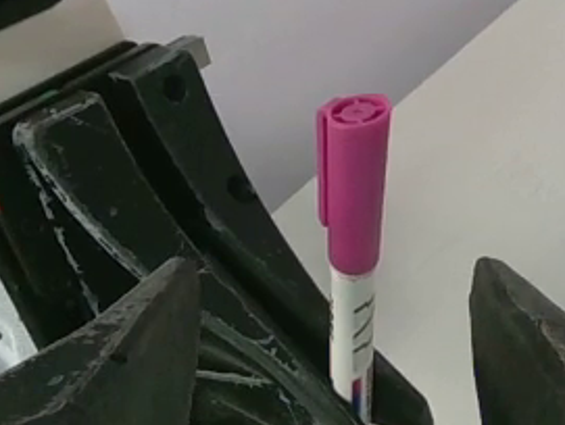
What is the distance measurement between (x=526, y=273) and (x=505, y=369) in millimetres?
450

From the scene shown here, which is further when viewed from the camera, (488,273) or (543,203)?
(543,203)

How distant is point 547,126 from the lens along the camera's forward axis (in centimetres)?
63.7

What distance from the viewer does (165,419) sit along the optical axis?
12.2cm

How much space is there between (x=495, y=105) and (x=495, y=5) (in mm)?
223

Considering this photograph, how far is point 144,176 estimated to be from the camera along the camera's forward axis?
0.210 metres

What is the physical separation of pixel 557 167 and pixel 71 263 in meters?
0.462

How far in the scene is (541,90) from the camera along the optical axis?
677mm

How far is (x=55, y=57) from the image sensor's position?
21.9 cm

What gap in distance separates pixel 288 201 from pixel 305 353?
1.965ft

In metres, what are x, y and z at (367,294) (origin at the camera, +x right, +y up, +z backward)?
(0.019, -0.018, -0.177)

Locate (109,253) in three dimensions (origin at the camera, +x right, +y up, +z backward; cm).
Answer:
(-4.2, -1.0, -20.5)

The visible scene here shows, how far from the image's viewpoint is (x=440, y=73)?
0.802m

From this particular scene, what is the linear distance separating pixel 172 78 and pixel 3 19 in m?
0.044

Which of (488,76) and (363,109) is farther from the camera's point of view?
(488,76)

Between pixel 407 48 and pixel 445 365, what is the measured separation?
0.433 m

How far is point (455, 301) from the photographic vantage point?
56.7 cm

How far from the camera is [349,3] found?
82.8cm

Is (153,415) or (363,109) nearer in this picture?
(153,415)

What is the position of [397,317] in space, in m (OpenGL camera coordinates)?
(0.085, -0.077, -0.595)

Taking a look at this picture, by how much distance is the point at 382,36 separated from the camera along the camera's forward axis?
85.2cm

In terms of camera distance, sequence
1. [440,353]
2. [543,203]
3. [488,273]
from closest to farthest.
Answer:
1. [488,273]
2. [440,353]
3. [543,203]

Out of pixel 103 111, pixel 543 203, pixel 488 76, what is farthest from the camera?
pixel 488 76
